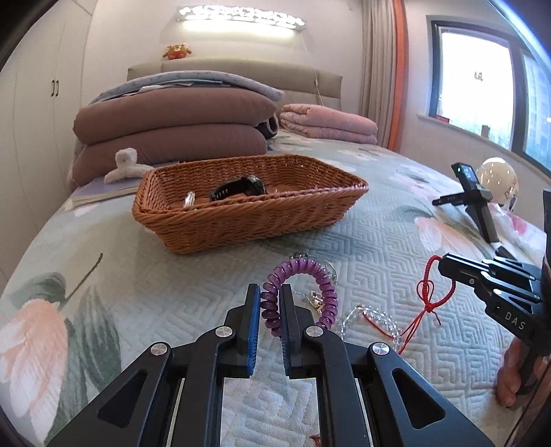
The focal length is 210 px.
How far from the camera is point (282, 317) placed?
0.296 ft

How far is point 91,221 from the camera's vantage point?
26.5cm

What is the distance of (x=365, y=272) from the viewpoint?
0.692ft

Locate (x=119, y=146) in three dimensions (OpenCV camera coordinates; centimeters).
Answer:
(-40.9, -24.0, 42.9)

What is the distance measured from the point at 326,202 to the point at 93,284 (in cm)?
27.9

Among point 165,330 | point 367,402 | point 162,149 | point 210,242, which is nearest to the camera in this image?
point 367,402

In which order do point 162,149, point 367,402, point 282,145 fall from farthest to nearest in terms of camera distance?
point 282,145 > point 162,149 > point 367,402

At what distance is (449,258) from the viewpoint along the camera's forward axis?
137 millimetres

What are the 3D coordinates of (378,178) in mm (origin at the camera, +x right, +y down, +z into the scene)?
(313, -165, 547)

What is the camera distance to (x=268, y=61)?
1.31m

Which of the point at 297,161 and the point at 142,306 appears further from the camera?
the point at 297,161

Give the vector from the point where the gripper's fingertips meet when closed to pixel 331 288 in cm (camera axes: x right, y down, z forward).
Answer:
(4.0, 0.0, 0.1)

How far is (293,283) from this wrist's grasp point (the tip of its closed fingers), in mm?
68

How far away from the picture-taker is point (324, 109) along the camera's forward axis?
1.16m

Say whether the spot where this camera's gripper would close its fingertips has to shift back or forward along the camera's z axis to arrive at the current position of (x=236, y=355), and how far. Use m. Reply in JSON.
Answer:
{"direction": "back", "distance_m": 0.064}

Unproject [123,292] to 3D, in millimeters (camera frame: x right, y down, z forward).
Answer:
(-143, 55, 165)

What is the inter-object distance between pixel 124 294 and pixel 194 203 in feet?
0.59

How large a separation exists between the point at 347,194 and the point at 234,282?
16.0 cm

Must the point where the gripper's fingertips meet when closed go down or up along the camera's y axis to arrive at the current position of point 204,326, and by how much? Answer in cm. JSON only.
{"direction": "down", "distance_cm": 3.7}

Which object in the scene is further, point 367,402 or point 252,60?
point 252,60

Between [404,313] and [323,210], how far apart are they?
0.497ft

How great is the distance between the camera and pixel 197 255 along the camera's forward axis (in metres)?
0.22

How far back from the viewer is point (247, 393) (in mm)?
109

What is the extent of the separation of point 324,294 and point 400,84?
2.32 m

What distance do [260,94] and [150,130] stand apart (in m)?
0.38

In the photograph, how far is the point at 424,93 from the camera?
127.0 cm

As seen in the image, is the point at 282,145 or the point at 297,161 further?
the point at 282,145
